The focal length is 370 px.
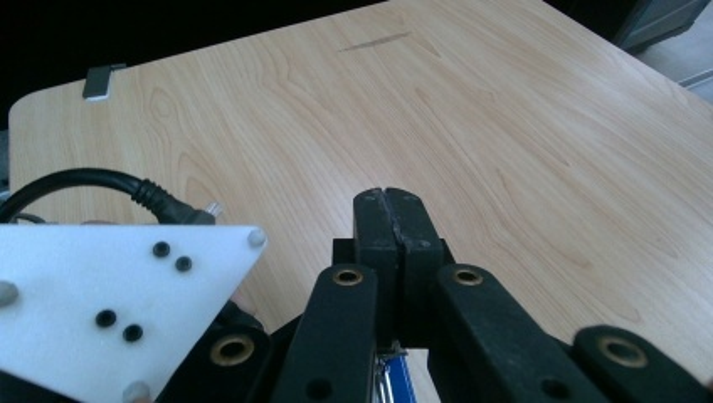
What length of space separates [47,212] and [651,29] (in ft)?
6.030

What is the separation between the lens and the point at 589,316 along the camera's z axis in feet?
0.765

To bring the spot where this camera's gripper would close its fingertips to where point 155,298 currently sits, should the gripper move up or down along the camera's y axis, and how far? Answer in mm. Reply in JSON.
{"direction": "down", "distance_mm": 19}

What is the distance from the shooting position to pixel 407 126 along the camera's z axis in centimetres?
32.8

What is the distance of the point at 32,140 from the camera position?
0.311 metres

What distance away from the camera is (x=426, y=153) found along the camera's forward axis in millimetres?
310

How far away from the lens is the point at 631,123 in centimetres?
33.7

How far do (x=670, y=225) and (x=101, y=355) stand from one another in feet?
1.154

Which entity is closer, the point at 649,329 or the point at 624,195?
the point at 649,329

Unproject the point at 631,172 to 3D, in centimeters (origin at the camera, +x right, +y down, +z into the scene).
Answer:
(23.0, -2.4, 30.3)

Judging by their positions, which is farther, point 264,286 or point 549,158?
point 549,158

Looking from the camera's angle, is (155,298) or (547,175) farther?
(547,175)

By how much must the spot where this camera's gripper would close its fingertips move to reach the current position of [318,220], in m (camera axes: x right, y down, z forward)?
(-0.036, 0.008, 0.157)

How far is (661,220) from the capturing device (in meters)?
0.276

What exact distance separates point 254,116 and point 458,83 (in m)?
0.201

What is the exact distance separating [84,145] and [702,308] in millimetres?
477

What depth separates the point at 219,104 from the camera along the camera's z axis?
340 mm

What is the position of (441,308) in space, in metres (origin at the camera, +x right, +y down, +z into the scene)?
(0.016, 0.020, 0.069)

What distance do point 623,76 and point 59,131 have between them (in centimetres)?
54.5

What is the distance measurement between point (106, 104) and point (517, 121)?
380 millimetres

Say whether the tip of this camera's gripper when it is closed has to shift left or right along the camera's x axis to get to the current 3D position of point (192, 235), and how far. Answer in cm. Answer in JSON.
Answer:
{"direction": "left", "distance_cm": 5.7}

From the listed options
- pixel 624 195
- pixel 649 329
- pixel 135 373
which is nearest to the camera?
pixel 135 373

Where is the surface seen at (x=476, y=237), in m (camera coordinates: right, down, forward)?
(0.088, 0.026, 0.265)

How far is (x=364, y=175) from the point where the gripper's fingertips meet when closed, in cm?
18.5

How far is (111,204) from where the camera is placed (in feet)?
0.902

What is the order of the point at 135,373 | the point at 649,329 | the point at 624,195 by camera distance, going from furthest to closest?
the point at 624,195 > the point at 649,329 > the point at 135,373

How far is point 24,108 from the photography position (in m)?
0.334
